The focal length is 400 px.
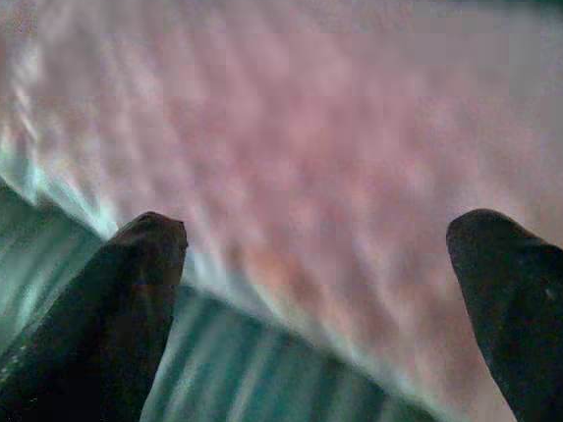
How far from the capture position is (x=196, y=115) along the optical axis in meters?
0.224

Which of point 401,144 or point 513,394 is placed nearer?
point 513,394

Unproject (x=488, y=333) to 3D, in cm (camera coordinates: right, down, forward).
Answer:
(4.4, 2.6, 8.2)

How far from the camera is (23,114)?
0.259 metres

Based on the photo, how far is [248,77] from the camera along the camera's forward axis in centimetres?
24.0

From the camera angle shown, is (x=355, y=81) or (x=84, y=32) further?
(x=84, y=32)

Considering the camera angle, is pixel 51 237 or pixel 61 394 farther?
pixel 51 237

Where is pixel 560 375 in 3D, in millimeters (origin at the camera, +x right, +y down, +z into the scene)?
(46, 27, 63)

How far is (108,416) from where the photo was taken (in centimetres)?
6.4

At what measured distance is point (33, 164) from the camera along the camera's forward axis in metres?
0.232

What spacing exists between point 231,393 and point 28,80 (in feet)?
0.875

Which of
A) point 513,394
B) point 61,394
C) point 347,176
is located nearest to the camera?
point 61,394

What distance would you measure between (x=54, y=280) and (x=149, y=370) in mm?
149

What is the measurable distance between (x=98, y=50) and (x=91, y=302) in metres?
0.291

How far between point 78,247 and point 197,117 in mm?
95

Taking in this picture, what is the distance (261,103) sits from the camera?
22.2 centimetres

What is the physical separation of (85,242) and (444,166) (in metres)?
0.182

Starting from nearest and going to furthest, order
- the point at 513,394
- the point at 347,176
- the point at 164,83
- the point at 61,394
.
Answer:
the point at 61,394
the point at 513,394
the point at 347,176
the point at 164,83

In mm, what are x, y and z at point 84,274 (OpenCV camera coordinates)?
(-35, 11, 69)

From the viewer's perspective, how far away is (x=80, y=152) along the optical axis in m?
0.229

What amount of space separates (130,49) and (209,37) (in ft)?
0.201

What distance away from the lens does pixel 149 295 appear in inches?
3.07

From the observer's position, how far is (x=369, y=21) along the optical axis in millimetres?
258
